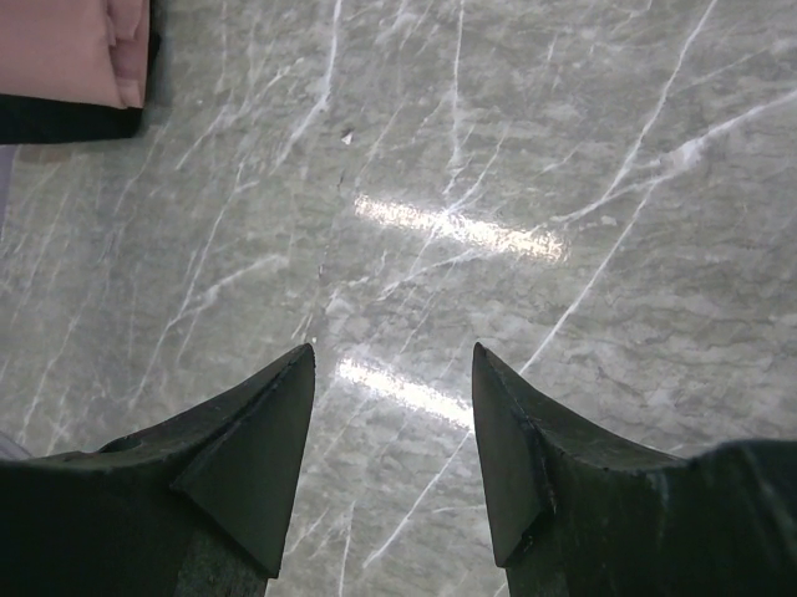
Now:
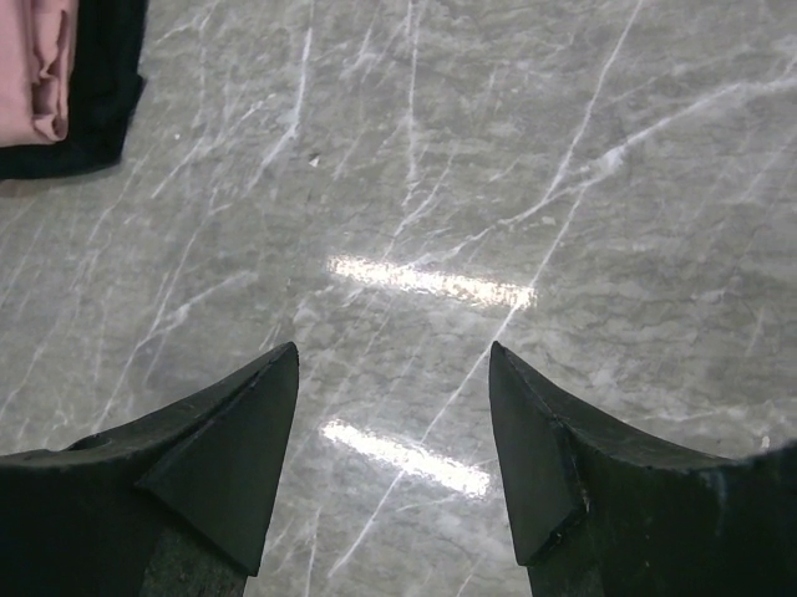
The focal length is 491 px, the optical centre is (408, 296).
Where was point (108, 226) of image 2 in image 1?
[133, 198]
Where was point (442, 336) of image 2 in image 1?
[485, 339]
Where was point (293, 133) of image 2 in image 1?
[323, 105]
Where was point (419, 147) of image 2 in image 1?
[463, 127]
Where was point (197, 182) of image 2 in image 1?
[222, 155]
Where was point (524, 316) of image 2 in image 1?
[576, 325]
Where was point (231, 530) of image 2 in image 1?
on the gripper
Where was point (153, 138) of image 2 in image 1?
[174, 104]
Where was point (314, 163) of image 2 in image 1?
[347, 140]
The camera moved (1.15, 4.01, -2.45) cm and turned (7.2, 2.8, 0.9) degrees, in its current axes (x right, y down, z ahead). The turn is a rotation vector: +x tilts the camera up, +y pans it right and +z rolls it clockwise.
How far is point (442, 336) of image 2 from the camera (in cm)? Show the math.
Same point in image 1: (485, 339)
Lens distortion: small
Without the rotation = (485, 339) rotated by (-7.2, -2.8, -0.9) degrees = (463, 401)
Parallax in y = 401 − 336 = 65 px
Pixels from centre = 401 − 296 = 105 px
Depth = (focal length × move down − pixels from centre × move ahead) / parallax = (491 × 4.01 − 105 × (-2.45)) / 65 = (1968.91 − (-257.25)) / 65 = 2226.16 / 65 = 34.2 cm
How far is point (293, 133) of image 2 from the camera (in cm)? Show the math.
Same point in image 1: (323, 105)
Lens distortion: small
Without the rotation = (323, 105) rotated by (-7.2, -2.8, -0.9) degrees = (299, 173)
Parallax in y = 173 − 133 = 40 px
Pixels from centre = 173 − 296 = -123 px
Depth = (focal length × move down − pixels from centre × move ahead) / parallax = (491 × 4.01 − (-123) × (-2.45)) / 40 = (1968.91 − 301.35) / 40 = 1667.56 / 40 = 41.7 cm
